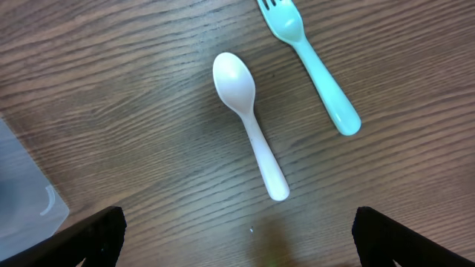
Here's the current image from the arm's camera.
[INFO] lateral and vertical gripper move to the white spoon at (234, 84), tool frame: left by 1 mm, up by 23 mm
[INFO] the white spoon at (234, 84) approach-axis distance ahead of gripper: 129 mm
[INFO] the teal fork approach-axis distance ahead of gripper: 140 mm
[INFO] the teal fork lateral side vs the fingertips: right
